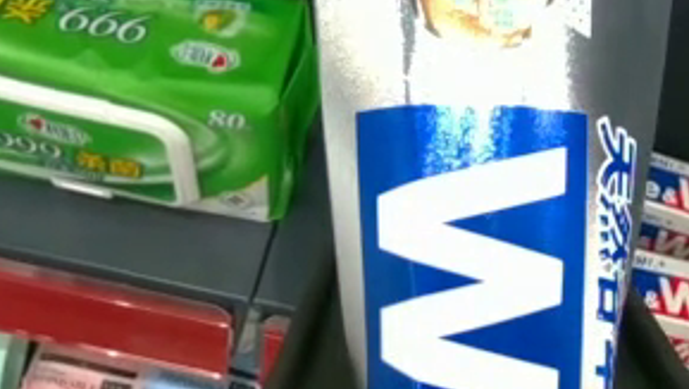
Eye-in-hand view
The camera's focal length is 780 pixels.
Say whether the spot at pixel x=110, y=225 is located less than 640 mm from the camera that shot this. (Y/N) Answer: Y
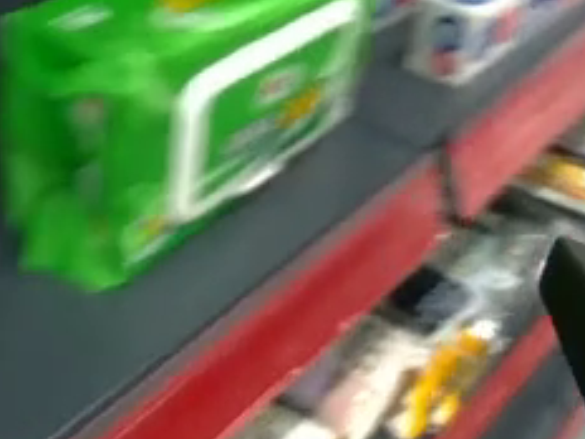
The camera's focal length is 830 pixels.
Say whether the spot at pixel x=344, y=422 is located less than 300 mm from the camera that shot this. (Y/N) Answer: N
